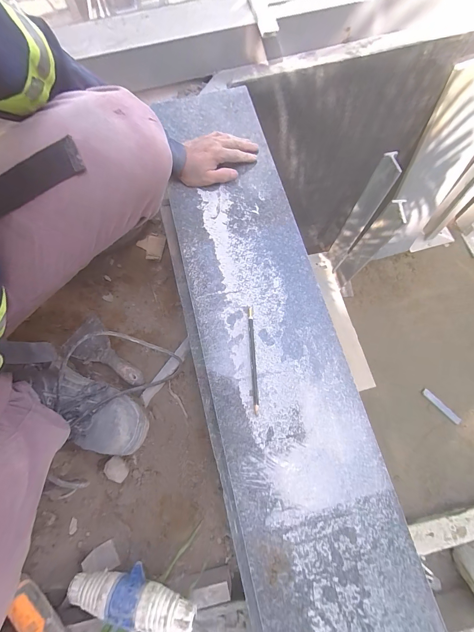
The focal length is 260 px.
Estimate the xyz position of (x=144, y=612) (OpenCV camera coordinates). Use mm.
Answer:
(-125, 402, 359)

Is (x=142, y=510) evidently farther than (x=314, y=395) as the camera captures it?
Yes

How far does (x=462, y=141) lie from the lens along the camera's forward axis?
987mm

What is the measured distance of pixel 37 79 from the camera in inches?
10.15

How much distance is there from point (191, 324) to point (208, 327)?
0.174ft

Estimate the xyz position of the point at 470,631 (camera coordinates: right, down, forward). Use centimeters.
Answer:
(104.5, 141.5, 118.5)

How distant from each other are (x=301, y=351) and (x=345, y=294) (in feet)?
4.229

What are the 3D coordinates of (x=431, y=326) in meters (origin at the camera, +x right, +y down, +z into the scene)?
(1.150, 0.060, 1.566)

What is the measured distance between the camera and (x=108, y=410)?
0.466 m

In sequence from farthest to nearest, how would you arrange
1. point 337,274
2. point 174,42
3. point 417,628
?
point 337,274
point 174,42
point 417,628

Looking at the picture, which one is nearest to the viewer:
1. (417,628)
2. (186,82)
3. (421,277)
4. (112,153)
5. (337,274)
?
(112,153)

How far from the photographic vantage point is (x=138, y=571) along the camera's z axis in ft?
1.355

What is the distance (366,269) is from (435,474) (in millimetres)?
1173

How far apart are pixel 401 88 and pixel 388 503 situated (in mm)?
1045

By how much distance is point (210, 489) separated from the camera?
18.20 inches

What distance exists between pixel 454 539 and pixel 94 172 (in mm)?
1887

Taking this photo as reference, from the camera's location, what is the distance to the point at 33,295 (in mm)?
347

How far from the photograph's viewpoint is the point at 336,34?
65.2cm

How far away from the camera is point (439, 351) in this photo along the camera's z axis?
1516mm

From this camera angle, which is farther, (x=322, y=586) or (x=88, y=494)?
(x=88, y=494)

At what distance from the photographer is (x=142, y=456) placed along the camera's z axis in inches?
20.13

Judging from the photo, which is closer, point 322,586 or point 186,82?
point 322,586

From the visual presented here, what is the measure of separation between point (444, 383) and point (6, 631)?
1845 millimetres
